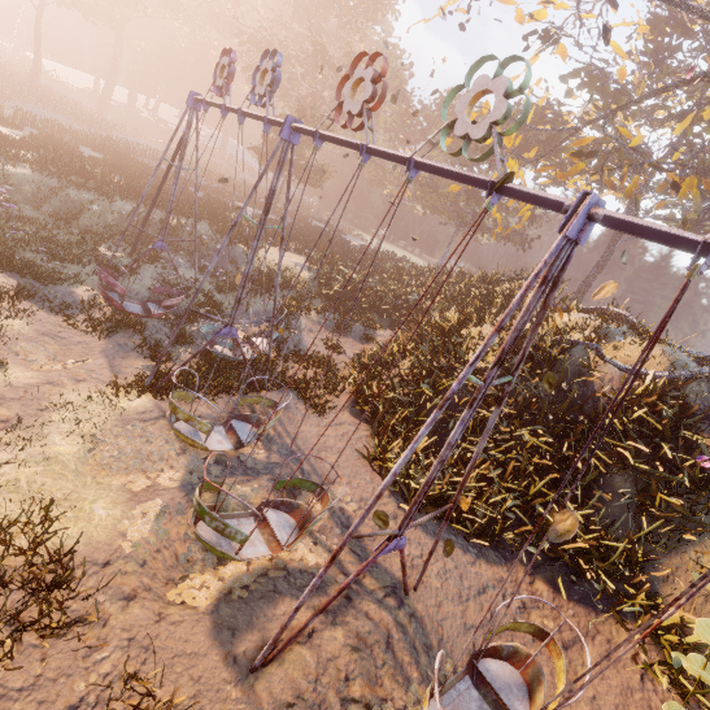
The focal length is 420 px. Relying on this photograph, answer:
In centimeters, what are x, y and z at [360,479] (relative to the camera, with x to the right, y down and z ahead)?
(11, 278, 924)

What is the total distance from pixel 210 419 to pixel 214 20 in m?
63.3

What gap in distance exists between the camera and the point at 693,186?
1917 cm

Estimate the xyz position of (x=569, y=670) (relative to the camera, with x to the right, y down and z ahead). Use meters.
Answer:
(3.69, 5.44, 7.22)

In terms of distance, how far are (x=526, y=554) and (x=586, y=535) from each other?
4.41 ft

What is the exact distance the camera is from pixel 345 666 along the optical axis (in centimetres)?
555

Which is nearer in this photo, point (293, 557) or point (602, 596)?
point (293, 557)

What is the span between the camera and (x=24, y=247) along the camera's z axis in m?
12.8

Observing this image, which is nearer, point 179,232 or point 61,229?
point 61,229

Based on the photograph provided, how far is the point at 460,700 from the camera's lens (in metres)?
5.65

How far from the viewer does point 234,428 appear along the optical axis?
8.83 meters

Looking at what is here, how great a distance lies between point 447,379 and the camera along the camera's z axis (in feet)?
37.2

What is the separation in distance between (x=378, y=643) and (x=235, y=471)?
4.01m

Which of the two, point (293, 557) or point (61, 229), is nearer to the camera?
point (293, 557)

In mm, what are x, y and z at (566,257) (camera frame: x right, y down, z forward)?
(2134, -982, 4242)

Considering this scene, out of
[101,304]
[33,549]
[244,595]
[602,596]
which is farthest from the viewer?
[101,304]

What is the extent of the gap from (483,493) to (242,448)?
5868mm

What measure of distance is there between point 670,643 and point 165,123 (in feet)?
317

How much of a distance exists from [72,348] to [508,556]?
438 inches

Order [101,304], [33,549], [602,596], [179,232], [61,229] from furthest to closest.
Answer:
[179,232] → [61,229] → [101,304] → [602,596] → [33,549]

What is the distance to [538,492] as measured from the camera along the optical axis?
30.3 feet

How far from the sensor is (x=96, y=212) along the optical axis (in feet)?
56.7

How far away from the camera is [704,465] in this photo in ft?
30.4
